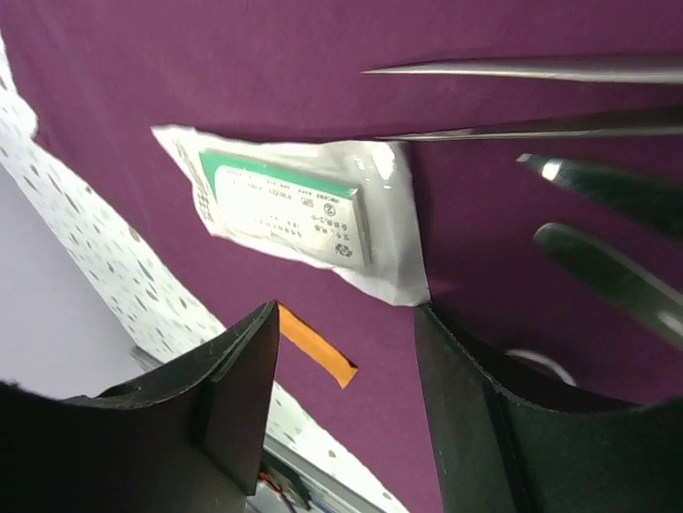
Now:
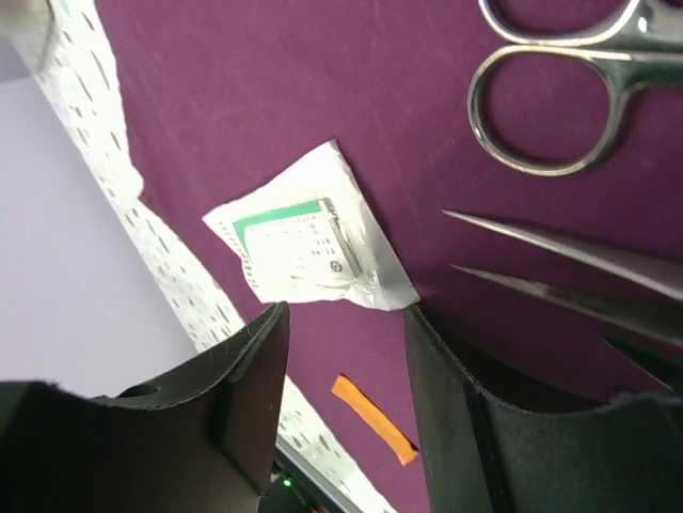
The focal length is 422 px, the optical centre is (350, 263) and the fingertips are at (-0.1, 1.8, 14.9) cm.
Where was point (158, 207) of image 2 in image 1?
[57, 147]
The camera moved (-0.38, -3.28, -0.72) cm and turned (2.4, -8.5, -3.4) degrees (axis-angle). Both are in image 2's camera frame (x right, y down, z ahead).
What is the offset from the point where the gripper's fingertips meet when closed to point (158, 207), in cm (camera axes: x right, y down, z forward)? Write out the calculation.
In image 1: (57, 147)
Lens distortion: small
Corrected for the turn = (57, 147) rotated by (-2.4, 8.5, 3.4) degrees = (150, 161)
Disparity in y = 161 - 207 = -46 px
Pixels from centre = 161 - 263 = -102 px
Depth = (focal length * move down - pixels from centre * move ahead) / disparity = (422 * (-3.28) - (-102) * (-0.72)) / (-46) = (-1384.16 - 73.44) / (-46) = -1457.6 / (-46) = 31.7 cm
Right of the camera = (x - centre x) * depth / focal length = (158 - 350) * 31.7 / 422 = -14.4 cm
Down from the camera = (y - centre y) * depth / focal length = (207 - 263) * 31.7 / 422 = -4.2 cm
From the fingertips = (right, down, depth) - fingertips = (-14.4, -4.2, 31.7) - (-0.1, 1.8, 14.9) = (-14.3, -6.0, 16.8) cm
Is that point where the fingertips would close? no
